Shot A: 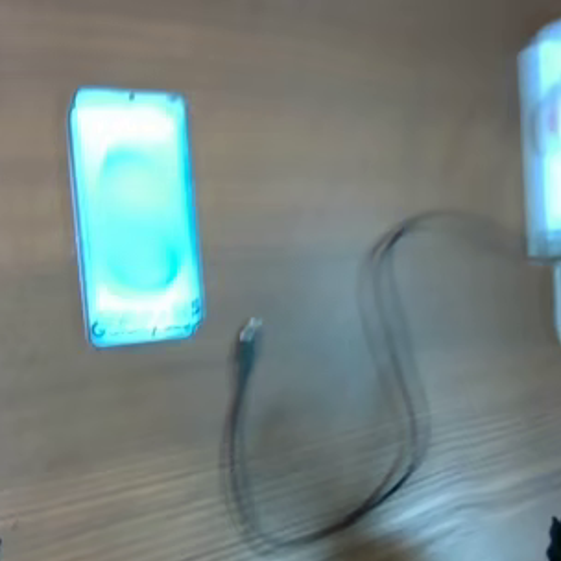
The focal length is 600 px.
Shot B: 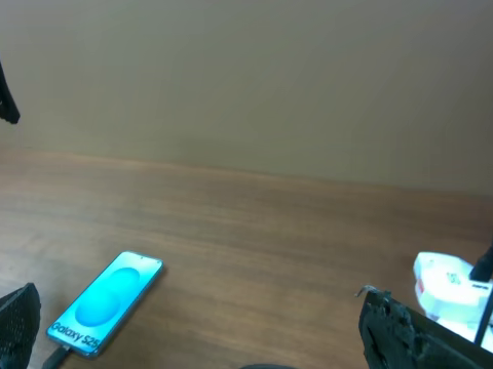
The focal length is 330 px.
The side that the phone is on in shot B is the left.
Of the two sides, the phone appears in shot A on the left.
